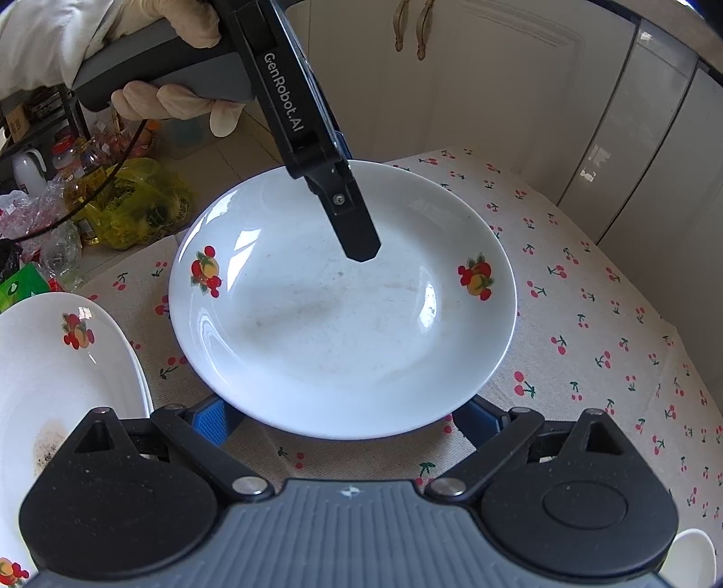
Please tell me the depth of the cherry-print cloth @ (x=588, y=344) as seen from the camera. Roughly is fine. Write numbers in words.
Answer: eighteen centimetres
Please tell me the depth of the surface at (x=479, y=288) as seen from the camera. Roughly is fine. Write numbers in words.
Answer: sixteen centimetres
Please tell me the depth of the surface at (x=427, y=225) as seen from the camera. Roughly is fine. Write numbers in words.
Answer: eighteen centimetres
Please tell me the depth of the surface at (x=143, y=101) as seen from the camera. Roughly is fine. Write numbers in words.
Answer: thirteen centimetres
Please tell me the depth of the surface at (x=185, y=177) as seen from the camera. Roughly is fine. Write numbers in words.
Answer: one hundred fifteen centimetres
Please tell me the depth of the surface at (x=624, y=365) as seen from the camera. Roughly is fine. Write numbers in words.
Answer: seventeen centimetres
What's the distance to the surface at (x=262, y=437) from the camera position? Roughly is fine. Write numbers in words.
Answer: fourteen centimetres
